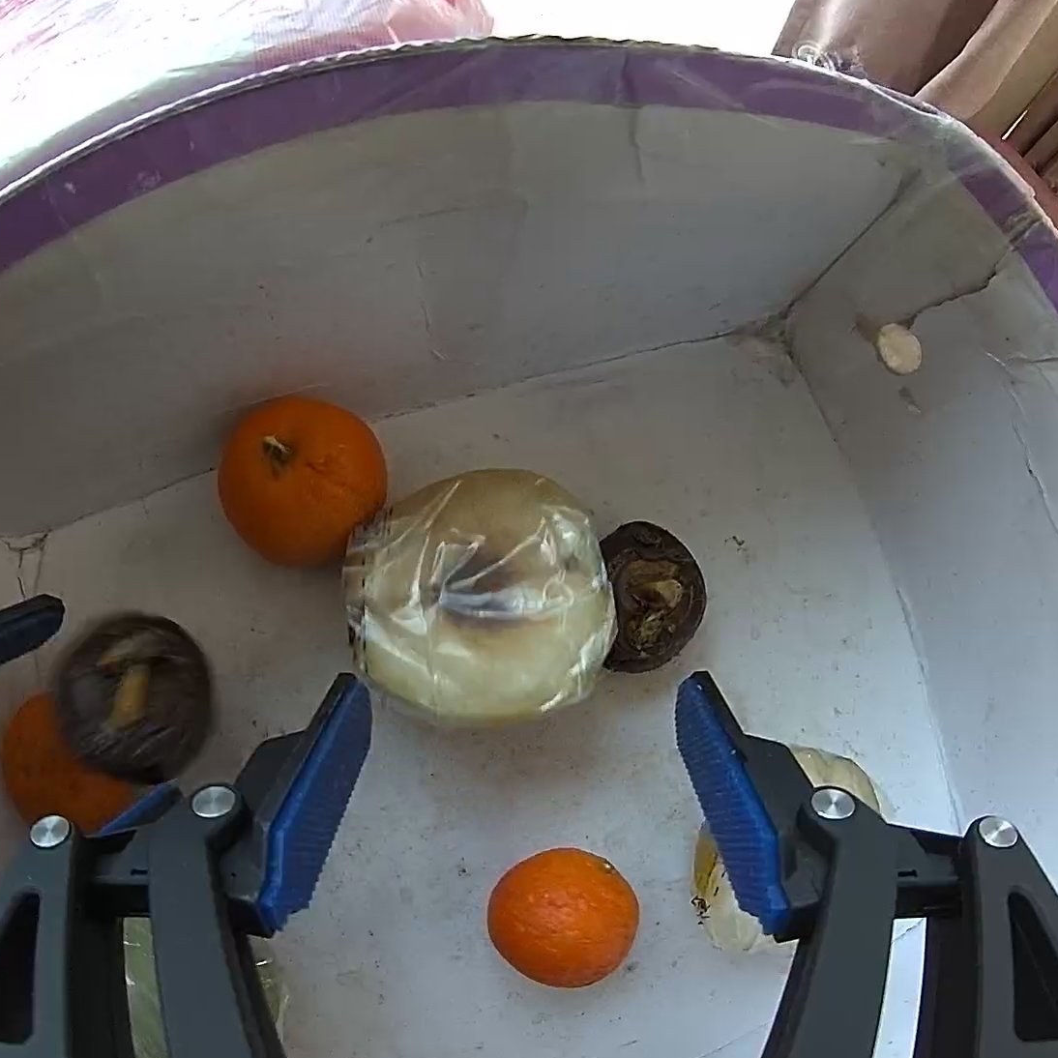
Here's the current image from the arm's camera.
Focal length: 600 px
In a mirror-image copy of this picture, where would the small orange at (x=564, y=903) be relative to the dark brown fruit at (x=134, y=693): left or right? Left
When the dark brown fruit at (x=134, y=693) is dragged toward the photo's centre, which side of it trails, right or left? Left
